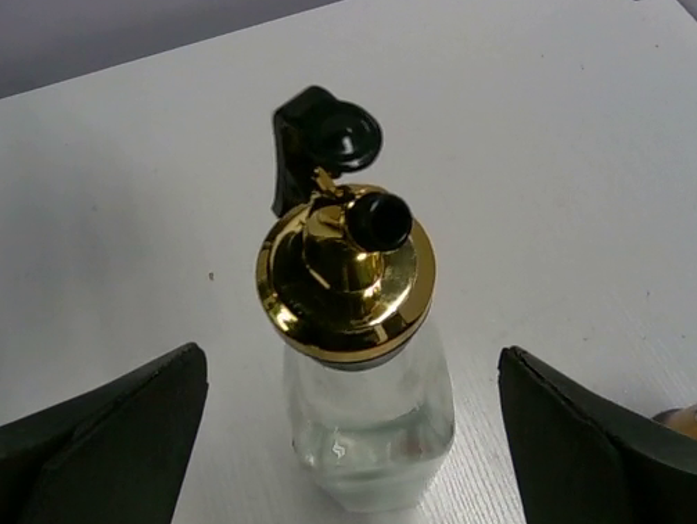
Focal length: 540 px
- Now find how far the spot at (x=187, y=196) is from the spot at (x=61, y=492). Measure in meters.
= 0.384
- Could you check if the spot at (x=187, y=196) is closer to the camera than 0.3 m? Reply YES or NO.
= NO
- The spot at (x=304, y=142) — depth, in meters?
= 0.069
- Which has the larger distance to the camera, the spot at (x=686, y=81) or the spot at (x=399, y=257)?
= spot at (x=686, y=81)
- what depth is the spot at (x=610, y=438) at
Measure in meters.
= 0.081
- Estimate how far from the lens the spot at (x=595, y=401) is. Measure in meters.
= 0.100
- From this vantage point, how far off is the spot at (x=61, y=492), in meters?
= 0.082
